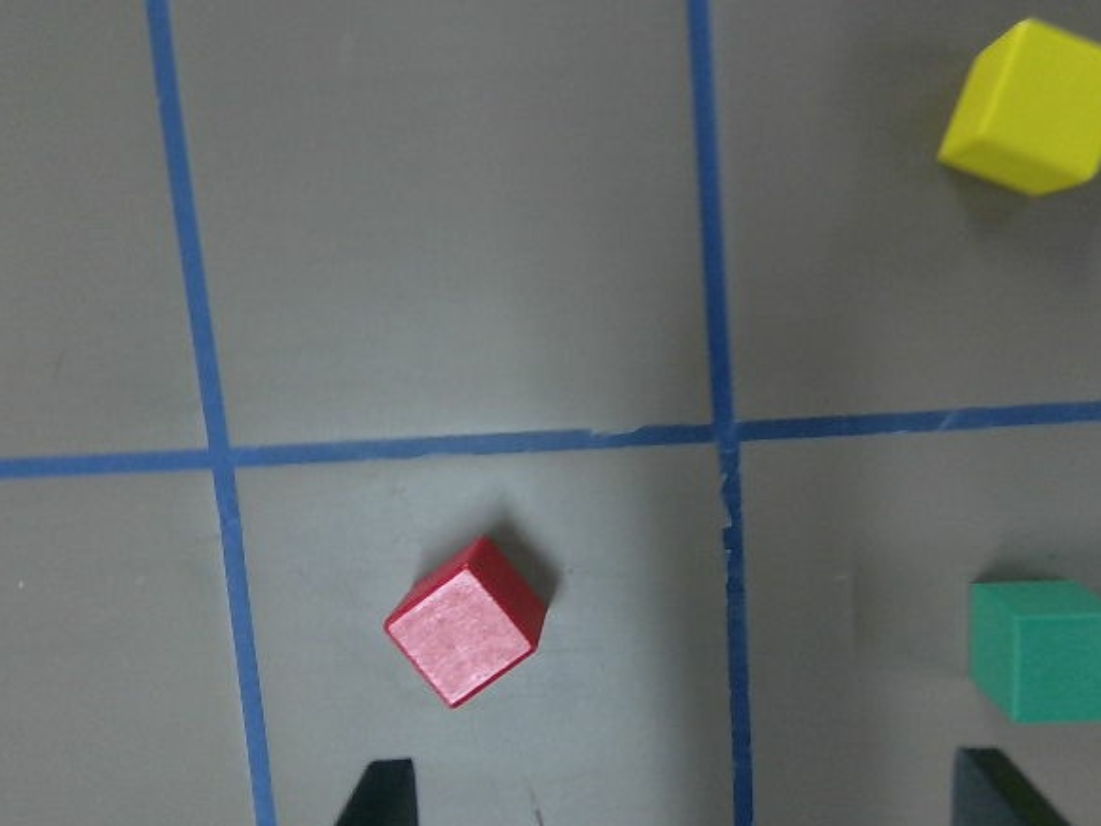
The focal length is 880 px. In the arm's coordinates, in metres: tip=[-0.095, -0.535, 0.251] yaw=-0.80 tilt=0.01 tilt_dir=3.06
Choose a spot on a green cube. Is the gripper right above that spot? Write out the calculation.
Green cube: pixel (1048, 643)
Where the gripper would land: (642, 514)
Error right in the image: about 0.173 m
Error up in the image: about -0.051 m
Image right, in the arm's axes = (cos(yaw), sin(yaw)) = (cos(-0.80), sin(-0.80)) = (0.697, -0.717)
Image up, in the arm's axes = (-sin(yaw), cos(yaw)) = (0.717, 0.697)
Move = error right * image right + error up * image up = 0.173 * (0.697, -0.717) + (-0.051) * (0.717, 0.697) = (0.084, -0.160) m
New position = tip + move = (-0.095, -0.535) + (0.084, -0.160) = (-0.011, -0.695) m
Distance to move = sqrt(0.084^2 + (-0.160)^2) = 0.181 m
Lined up (within 0.02 m)? 0.181 >= 0.02, so no
